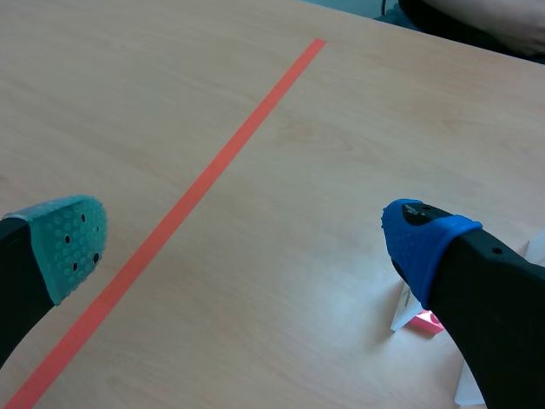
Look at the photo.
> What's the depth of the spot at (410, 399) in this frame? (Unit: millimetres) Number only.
282
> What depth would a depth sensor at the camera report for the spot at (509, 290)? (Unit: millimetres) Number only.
66
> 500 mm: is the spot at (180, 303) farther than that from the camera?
no
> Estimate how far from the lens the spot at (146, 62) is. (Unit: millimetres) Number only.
508
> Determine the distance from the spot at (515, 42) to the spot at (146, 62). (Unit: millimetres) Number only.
674
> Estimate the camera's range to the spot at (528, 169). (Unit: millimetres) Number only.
404
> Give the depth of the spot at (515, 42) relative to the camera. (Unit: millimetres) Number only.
633
